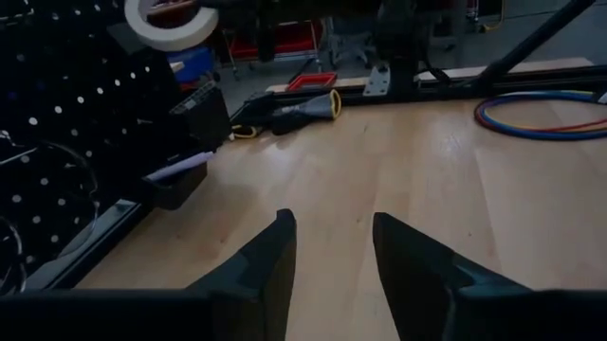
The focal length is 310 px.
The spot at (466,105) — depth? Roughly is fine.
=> ~22 in
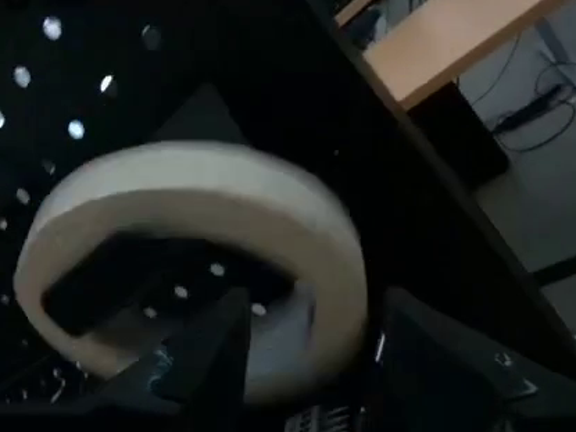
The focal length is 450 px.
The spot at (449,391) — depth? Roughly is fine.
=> ~3 in
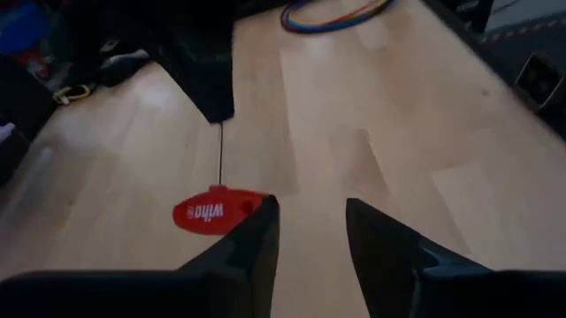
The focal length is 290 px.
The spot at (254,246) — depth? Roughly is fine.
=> ~3 in
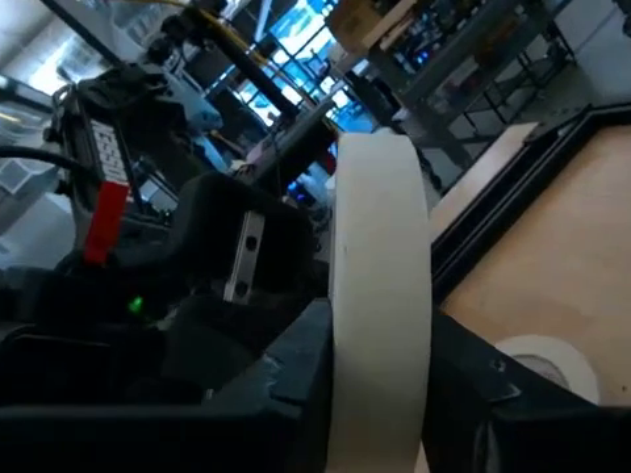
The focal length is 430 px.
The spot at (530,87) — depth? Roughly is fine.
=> ~99 in
